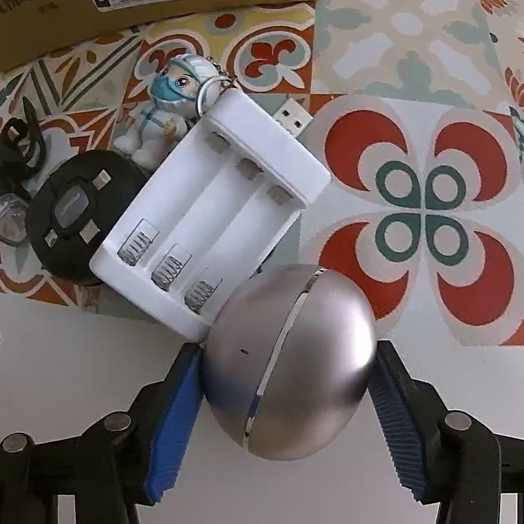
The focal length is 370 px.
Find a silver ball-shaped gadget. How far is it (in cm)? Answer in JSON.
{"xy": [290, 363], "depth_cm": 9.8}
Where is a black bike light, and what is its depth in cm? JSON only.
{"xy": [1, 181], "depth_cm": 13.1}
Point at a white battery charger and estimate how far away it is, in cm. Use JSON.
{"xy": [213, 211], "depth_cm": 12.1}
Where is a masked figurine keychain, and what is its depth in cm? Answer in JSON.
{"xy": [168, 104], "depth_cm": 12.8}
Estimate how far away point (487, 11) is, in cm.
14.6
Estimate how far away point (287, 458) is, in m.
0.104
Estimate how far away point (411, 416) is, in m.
0.077
